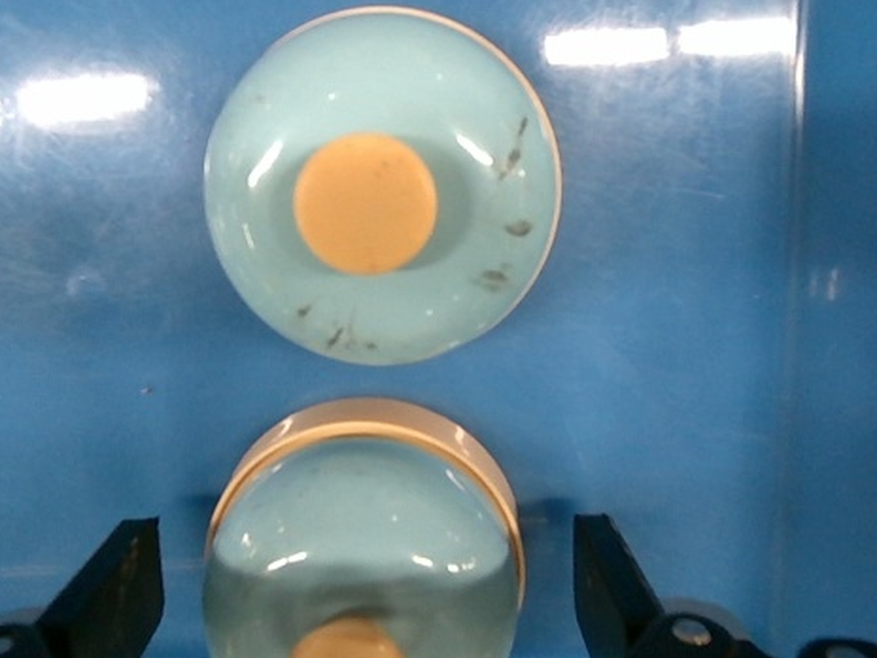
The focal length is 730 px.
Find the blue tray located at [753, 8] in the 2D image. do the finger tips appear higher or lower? lower
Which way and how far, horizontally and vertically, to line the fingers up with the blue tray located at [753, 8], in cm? right by 7.4 / up by 11.1
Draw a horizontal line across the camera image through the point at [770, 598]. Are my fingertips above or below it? above
